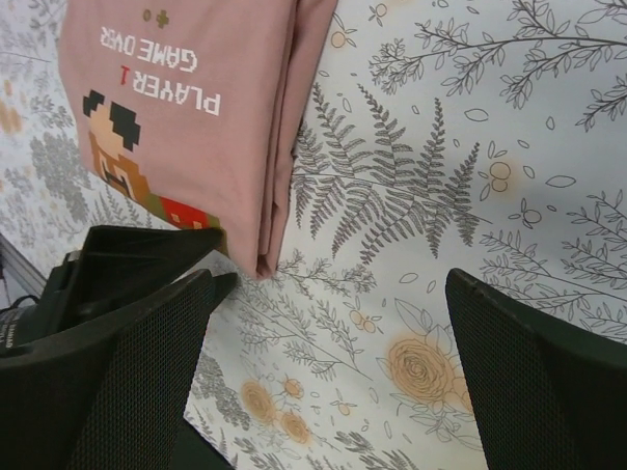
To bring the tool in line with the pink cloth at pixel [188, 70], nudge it left.
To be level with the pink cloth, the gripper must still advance 5.8 inches.
